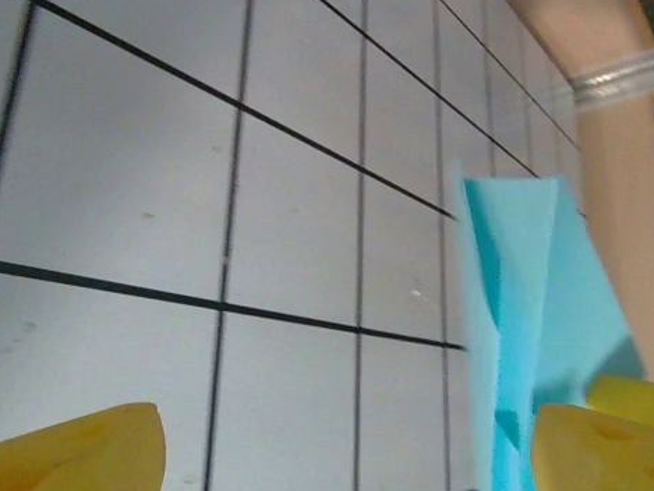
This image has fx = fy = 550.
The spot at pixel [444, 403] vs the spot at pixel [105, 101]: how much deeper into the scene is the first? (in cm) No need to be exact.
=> by 16 centimeters
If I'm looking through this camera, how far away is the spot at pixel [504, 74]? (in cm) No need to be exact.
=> Maybe 57 centimeters.
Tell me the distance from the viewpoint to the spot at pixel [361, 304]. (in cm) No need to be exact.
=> Close to 33 centimeters.
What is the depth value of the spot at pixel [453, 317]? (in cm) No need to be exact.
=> That's 41 centimeters.
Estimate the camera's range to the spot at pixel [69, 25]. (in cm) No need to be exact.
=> 21 centimeters or so.
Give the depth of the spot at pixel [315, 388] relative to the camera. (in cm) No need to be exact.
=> 29 centimeters.
